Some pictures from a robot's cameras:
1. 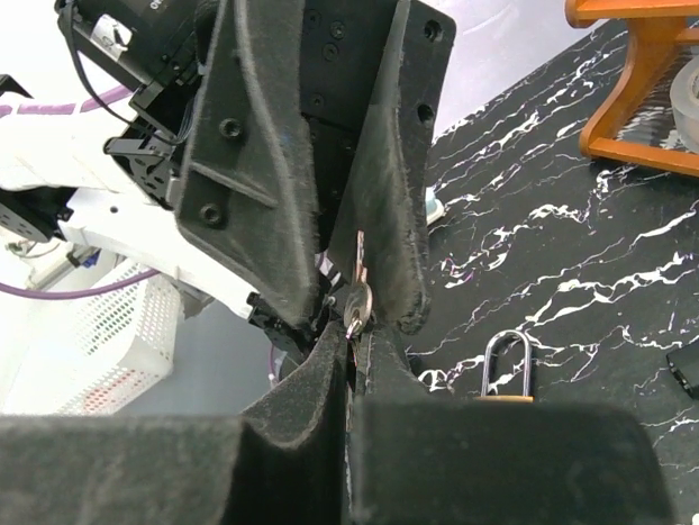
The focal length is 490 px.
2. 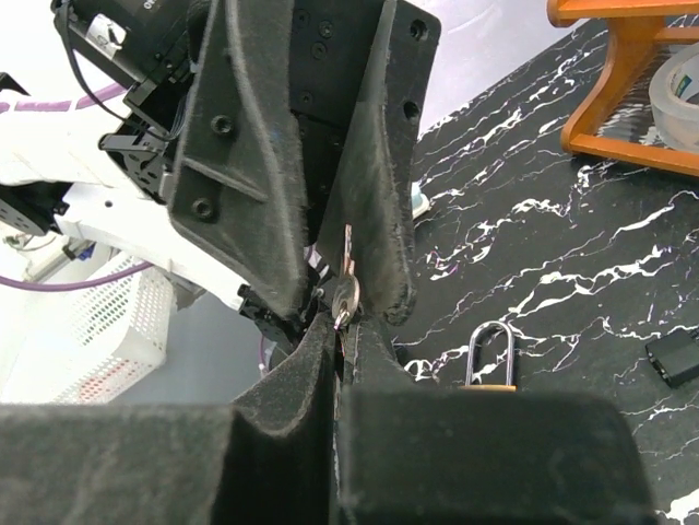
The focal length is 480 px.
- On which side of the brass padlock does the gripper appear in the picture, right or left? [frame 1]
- left
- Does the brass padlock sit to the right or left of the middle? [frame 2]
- right
